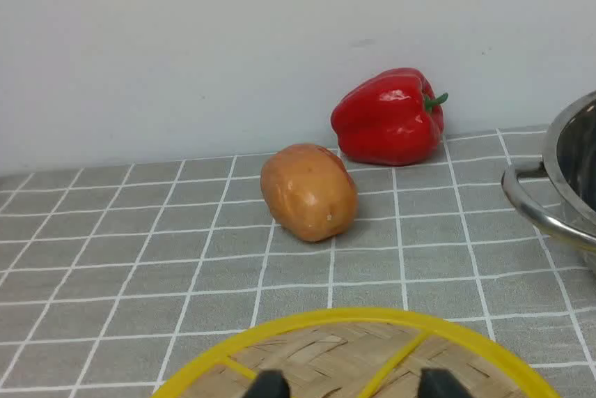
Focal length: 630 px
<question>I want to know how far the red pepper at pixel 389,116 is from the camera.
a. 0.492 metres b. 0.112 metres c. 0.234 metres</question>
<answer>a.</answer>
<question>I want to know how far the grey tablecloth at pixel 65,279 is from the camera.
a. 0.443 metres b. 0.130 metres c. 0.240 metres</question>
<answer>a.</answer>
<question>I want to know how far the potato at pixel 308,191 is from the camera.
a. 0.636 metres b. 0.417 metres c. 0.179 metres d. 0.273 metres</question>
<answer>b.</answer>
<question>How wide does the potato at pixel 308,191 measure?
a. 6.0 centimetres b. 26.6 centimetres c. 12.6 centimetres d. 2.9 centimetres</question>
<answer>a.</answer>
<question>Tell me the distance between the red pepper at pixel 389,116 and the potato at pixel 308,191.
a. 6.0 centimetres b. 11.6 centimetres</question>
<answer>b.</answer>
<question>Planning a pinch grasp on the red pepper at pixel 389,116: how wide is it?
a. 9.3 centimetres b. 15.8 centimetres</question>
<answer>a.</answer>
